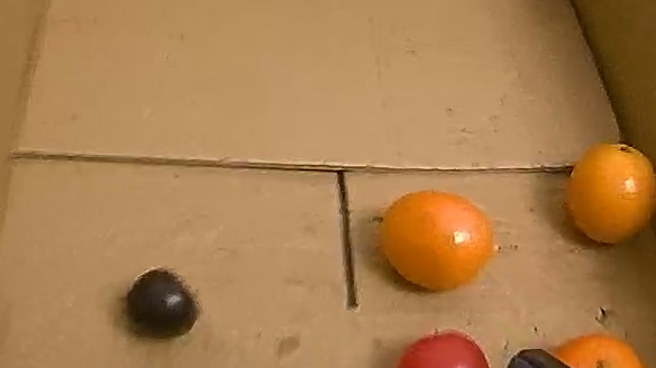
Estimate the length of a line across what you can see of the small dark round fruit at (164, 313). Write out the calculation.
Actual size ≈ 2.4 cm
Endpoints: (138, 278), (181, 335)
Size in the image = √((181 - 138)² + (335 - 278)²) = 71 px
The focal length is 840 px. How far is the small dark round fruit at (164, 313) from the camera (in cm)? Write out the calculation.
Depth = focal length × actual size / size in the image = 840 × 2.4 / 71 = 28.4 cm
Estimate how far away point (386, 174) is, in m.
0.339
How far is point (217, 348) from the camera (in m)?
0.288
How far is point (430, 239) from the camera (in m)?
0.289
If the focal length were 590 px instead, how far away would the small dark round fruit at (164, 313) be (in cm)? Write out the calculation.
Depth = focal length × actual size / size in the image = 590 × 2.4 / 71 = 19.9 cm
